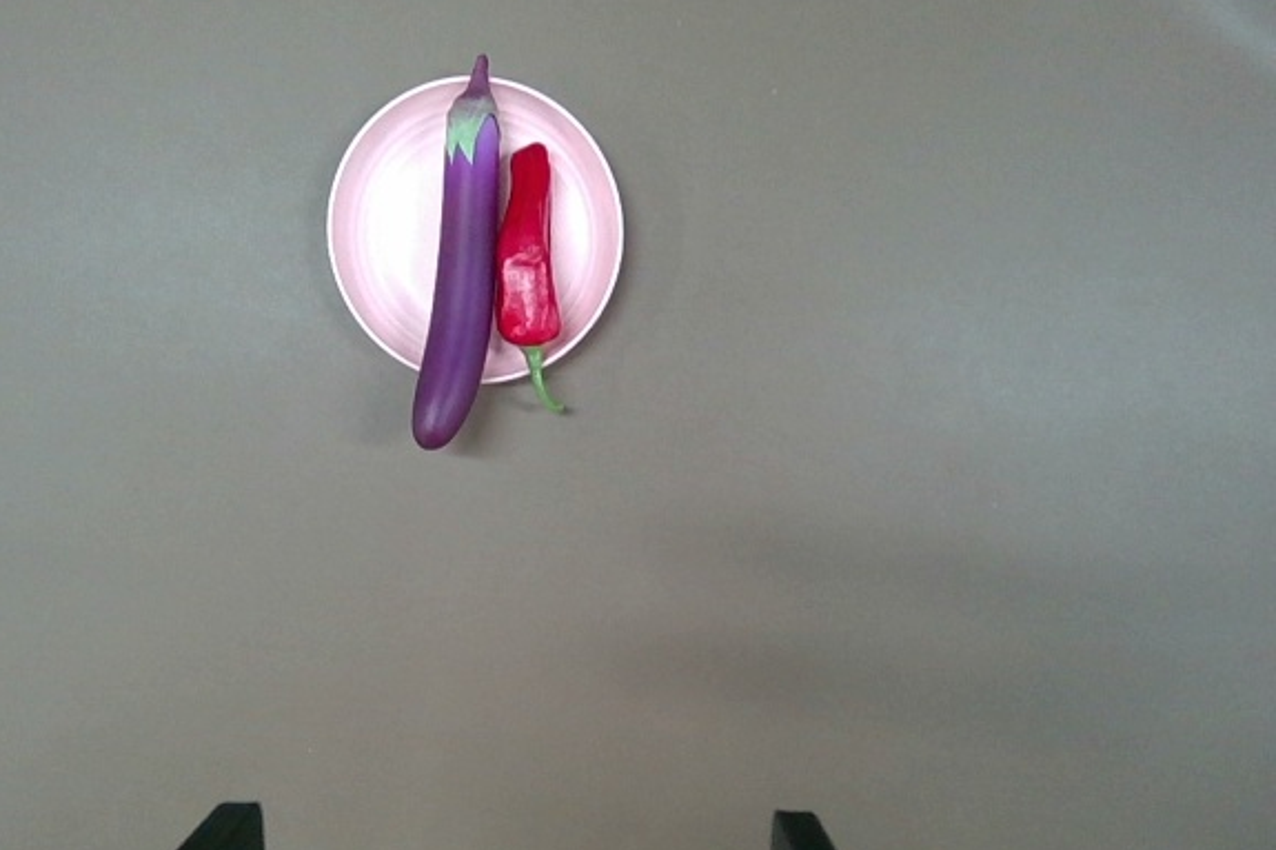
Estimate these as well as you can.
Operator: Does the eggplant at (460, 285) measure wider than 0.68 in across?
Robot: yes
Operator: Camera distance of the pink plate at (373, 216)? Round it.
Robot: Estimated at 59 cm.
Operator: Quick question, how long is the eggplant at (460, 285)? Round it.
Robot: 25 cm, roughly.
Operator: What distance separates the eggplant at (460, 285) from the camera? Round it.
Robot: 55 cm, roughly.
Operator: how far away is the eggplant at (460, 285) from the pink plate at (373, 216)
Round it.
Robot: Somewhere around 10 cm.
